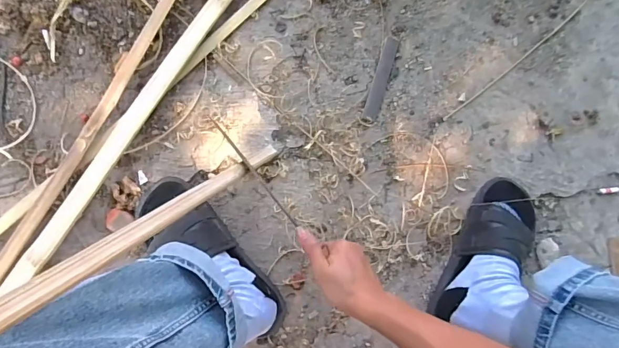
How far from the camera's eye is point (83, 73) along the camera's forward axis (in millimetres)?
659

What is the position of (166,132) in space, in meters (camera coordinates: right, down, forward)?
(-0.229, -0.066, 0.656)

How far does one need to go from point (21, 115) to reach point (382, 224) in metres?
0.597

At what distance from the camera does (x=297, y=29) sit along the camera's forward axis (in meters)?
0.696

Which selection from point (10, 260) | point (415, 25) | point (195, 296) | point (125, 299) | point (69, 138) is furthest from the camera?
point (415, 25)

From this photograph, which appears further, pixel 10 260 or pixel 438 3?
pixel 438 3

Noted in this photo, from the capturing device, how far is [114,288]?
40.5 cm

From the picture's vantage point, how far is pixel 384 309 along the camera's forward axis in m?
0.466

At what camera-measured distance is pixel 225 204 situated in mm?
658

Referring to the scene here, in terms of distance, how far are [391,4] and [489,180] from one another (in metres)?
0.345

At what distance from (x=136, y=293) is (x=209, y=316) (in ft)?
0.319

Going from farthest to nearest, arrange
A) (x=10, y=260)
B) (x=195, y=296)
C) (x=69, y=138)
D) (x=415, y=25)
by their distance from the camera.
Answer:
(x=415, y=25), (x=69, y=138), (x=10, y=260), (x=195, y=296)

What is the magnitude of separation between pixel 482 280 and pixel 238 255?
14.12 inches

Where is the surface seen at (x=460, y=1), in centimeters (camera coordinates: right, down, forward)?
(26.6, -30.4, 72.2)

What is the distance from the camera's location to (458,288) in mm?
618

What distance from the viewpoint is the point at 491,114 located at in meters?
0.714

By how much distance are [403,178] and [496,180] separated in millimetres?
152

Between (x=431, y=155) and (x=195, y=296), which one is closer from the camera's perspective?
(x=195, y=296)

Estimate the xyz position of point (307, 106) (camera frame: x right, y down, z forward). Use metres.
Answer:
(-0.004, -0.112, 0.685)

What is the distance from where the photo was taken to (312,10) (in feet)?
2.299

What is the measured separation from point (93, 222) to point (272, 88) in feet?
1.161

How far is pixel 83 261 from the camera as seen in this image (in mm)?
311
